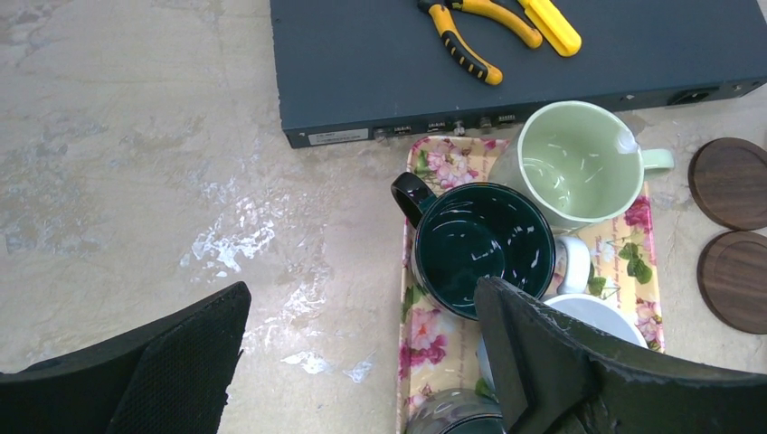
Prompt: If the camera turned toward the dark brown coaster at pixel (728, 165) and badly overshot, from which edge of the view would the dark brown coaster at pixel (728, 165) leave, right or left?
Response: left

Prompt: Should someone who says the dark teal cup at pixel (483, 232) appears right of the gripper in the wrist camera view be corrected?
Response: no

